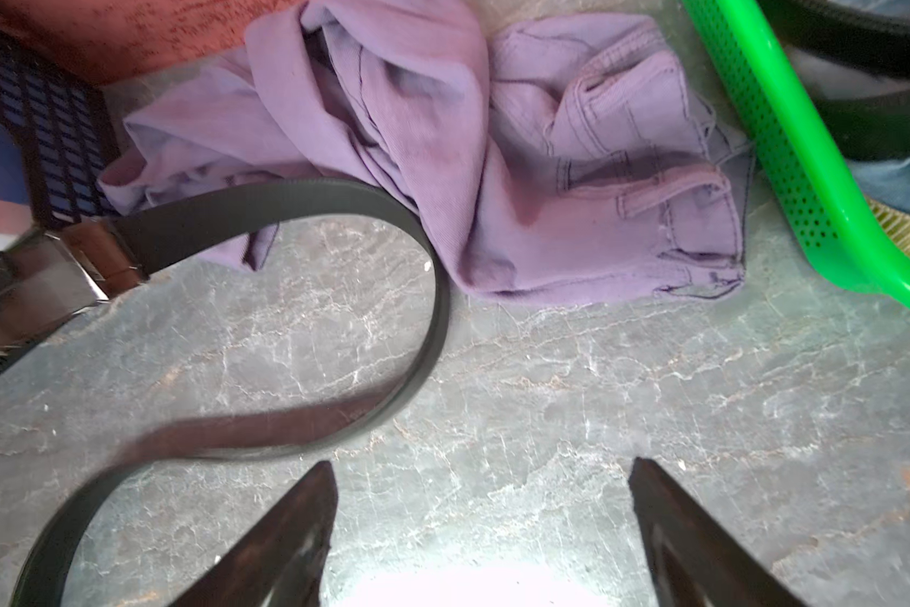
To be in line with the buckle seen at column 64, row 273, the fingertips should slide twenty-two centimetres to the left.
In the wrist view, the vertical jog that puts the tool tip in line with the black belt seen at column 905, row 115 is eight centimetres up.
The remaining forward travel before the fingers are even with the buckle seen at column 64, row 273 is eleven centimetres.
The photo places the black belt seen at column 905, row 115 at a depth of sixteen centimetres.
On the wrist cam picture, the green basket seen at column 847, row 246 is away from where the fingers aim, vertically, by two centimetres up.
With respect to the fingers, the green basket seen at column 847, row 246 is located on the right.
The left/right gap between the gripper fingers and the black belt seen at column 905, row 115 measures nineteen centimetres to the right.
